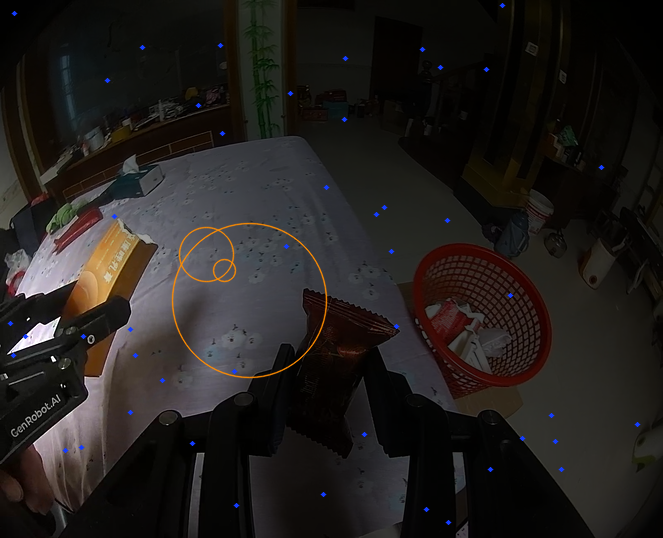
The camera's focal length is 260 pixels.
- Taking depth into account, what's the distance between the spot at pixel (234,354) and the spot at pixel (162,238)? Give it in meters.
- 0.274 m
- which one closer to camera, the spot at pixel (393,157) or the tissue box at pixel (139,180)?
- the tissue box at pixel (139,180)
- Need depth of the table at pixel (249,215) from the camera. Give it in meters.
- 0.405 m
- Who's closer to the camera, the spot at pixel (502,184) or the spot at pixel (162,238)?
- the spot at pixel (162,238)
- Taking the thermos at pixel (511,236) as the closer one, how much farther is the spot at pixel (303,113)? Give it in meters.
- 2.064 m
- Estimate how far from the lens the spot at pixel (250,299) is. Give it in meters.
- 0.291 m
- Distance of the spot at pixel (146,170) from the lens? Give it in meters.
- 0.471 m
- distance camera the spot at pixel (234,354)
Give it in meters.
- 0.246 m
